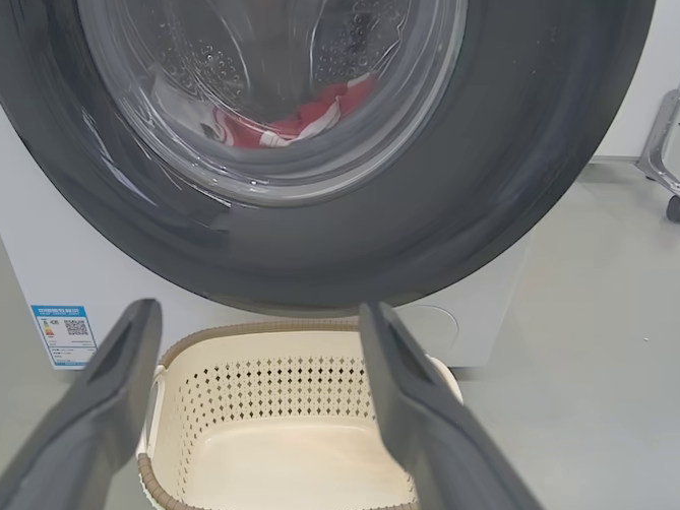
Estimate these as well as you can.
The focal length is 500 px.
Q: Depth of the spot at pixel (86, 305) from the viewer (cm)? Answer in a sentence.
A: The spot at pixel (86, 305) lies at roughly 52.5 centimetres from the camera.
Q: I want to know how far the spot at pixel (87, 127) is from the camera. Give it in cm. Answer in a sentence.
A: The camera's distance to the spot at pixel (87, 127) comes out to 38.1 centimetres.
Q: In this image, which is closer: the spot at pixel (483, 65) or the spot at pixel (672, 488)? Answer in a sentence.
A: In the depth comparison of the spot at pixel (483, 65) and the spot at pixel (672, 488), the closer one is the spot at pixel (483, 65).
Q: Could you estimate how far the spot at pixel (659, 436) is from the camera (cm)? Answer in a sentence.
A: Seen from the camera, the spot at pixel (659, 436) lies at a depth of 62.5 centimetres.
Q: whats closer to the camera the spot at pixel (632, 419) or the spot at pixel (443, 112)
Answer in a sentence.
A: Of the spot at pixel (632, 419) and the spot at pixel (443, 112), the one in front from the camera's view is the spot at pixel (443, 112).
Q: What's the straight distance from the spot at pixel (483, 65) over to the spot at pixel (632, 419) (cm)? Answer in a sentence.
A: The distance separating the spot at pixel (483, 65) and the spot at pixel (632, 419) is roughly 48.7 centimetres.
